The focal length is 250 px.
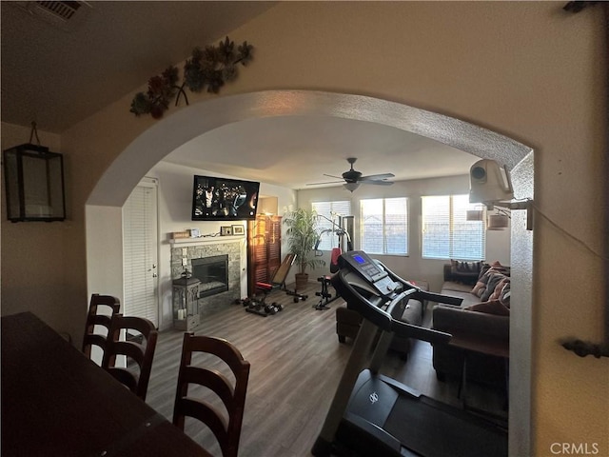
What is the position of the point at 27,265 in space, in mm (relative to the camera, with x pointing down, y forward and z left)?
(312, 2123, 2362)

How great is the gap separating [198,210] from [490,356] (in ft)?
13.6

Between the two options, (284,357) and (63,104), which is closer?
(63,104)

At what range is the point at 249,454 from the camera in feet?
5.50

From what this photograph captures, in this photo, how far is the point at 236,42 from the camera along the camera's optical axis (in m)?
1.18

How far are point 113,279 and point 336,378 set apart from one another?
2312mm

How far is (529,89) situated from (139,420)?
157cm

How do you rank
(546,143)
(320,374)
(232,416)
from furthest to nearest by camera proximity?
(320,374), (232,416), (546,143)

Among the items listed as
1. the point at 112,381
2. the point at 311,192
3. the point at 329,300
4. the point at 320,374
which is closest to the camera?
the point at 112,381

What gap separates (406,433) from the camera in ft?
5.60

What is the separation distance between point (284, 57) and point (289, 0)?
0.22 meters

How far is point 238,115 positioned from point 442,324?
8.46ft

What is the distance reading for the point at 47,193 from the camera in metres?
2.09

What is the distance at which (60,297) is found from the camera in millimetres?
2303

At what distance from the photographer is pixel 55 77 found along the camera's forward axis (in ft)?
4.82

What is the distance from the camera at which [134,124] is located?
1656 millimetres

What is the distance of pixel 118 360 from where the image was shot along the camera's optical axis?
2.41 meters

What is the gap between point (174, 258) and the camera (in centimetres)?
396

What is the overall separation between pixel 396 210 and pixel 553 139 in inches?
211

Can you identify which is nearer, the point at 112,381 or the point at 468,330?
the point at 112,381

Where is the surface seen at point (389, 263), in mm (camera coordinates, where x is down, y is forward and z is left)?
(819, 5875, -2007)

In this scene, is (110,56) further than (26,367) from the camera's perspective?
Yes

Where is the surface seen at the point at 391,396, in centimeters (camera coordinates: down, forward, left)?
(136, 202, -71)
